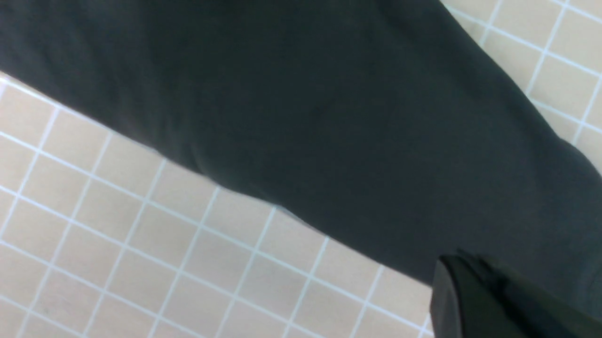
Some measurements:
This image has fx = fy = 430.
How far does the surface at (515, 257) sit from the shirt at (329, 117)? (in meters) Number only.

0.180

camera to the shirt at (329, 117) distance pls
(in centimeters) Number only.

33.6

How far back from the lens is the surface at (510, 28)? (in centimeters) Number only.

33.3

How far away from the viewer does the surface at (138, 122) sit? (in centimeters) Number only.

33.9

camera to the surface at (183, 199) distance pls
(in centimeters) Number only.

33.8

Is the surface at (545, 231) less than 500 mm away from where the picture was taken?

yes

